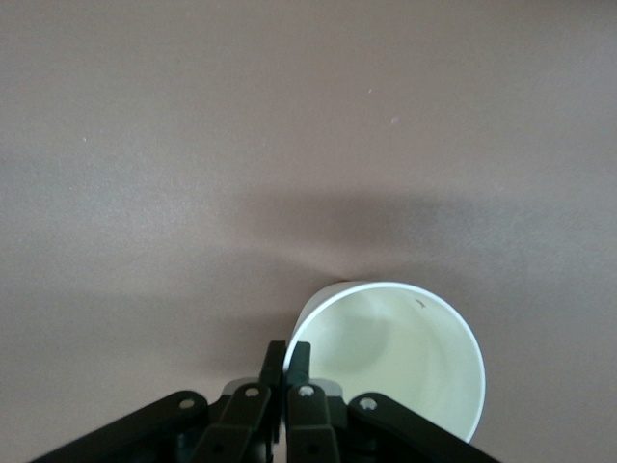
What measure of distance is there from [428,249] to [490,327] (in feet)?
0.212

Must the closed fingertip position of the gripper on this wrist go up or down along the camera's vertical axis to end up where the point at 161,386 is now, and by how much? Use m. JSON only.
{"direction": "down", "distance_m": 0.026}

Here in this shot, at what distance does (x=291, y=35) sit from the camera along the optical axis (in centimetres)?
21.3

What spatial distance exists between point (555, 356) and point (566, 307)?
32 mm

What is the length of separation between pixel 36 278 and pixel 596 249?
33.8cm

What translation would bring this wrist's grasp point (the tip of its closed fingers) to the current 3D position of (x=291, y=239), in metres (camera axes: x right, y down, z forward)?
(-0.001, -0.060, 0.055)

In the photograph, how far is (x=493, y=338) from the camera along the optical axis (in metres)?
0.234

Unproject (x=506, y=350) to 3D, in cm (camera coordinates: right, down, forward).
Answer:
(12.4, 7.3, 23.5)

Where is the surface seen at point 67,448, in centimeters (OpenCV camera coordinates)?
(-6.1, 5.3, 9.3)

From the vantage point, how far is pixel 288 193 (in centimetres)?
21.8

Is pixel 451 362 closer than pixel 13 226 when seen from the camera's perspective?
Yes

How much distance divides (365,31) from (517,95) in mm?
100

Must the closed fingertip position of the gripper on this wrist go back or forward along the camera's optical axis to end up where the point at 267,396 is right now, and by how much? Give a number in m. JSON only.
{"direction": "back", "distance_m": 0.047}

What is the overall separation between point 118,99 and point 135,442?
7.16 inches

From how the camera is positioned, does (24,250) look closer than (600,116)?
Yes

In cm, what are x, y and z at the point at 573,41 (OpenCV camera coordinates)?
(16.0, -11.9, 22.7)

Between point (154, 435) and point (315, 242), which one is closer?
point (154, 435)

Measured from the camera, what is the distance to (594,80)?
23.0cm

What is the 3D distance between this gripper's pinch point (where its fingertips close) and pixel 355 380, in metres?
0.067

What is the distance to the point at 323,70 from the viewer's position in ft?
0.707

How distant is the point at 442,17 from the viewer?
22.0cm

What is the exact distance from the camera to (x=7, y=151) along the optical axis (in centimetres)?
20.3

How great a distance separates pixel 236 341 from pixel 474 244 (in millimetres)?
156

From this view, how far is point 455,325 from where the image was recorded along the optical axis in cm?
16.3

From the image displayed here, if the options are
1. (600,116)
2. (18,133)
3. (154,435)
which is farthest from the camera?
(600,116)

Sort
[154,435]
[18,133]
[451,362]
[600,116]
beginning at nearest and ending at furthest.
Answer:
[154,435] < [451,362] < [18,133] < [600,116]

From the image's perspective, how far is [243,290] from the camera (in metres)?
0.219
